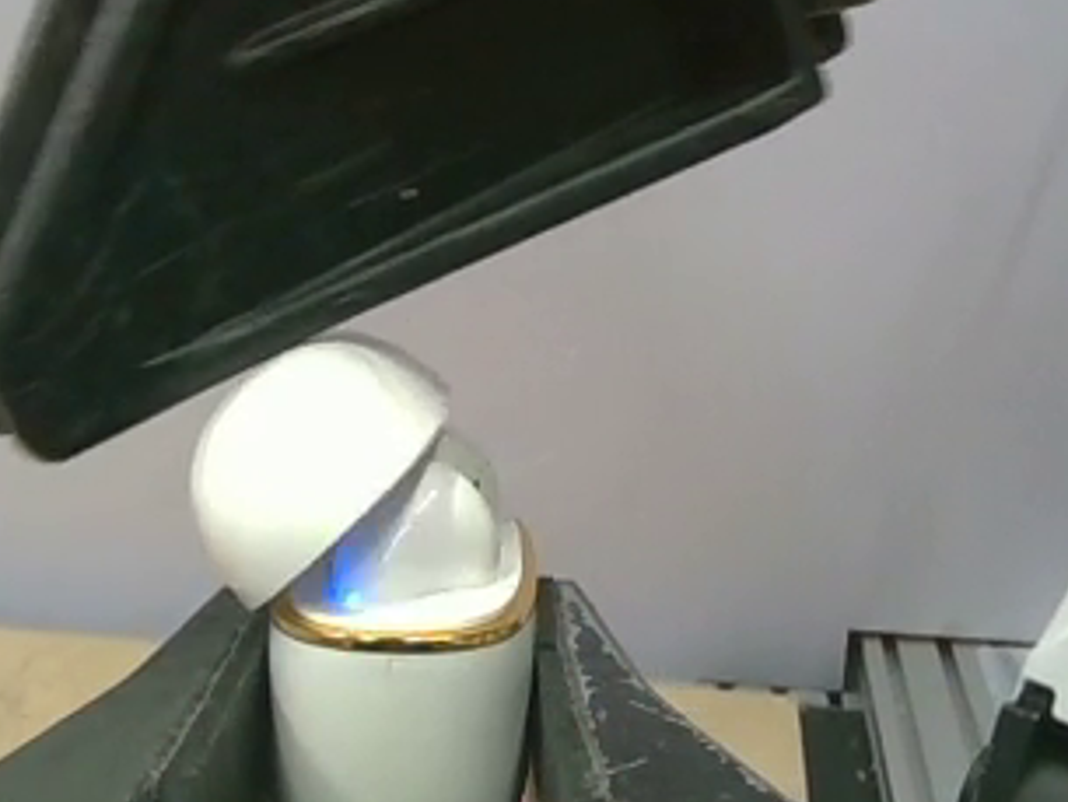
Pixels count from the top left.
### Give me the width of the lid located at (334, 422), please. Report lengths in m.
About 0.024 m.

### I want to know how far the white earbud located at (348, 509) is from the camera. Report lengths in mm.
Roughly 110 mm.

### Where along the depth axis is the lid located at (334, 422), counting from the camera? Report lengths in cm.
11.3 cm, roughly.

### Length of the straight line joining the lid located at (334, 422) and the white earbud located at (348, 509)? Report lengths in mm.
Around 8 mm, point to point.

